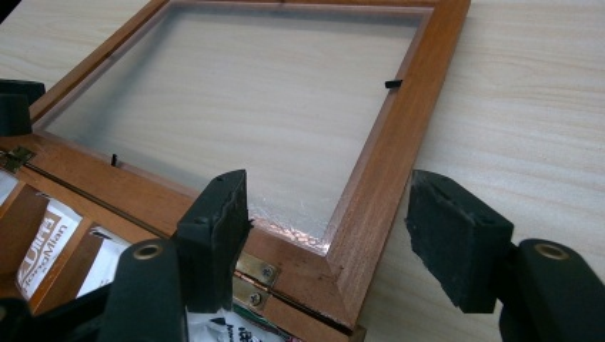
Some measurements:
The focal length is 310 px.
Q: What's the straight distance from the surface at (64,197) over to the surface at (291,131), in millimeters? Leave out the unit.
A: 126
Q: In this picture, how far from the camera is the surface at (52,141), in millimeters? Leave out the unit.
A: 187
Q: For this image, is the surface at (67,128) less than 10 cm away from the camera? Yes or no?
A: no
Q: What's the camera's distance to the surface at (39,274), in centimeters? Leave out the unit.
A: 16.0
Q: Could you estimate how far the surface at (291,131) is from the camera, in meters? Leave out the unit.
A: 0.193
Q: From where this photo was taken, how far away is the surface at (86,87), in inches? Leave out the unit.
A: 8.8
